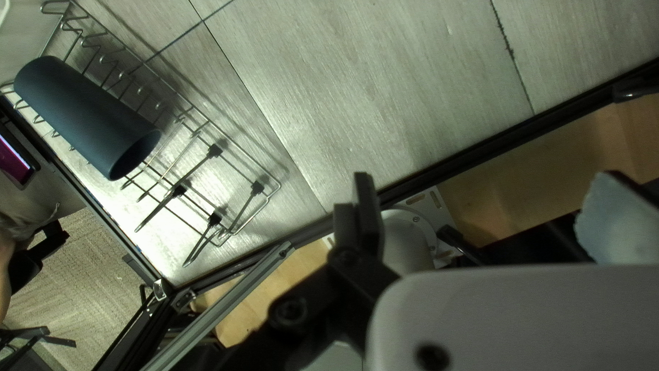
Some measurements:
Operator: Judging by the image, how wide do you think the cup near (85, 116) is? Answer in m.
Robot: Approx. 0.072 m
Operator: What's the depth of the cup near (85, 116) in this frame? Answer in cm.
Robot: Approx. 42.9 cm
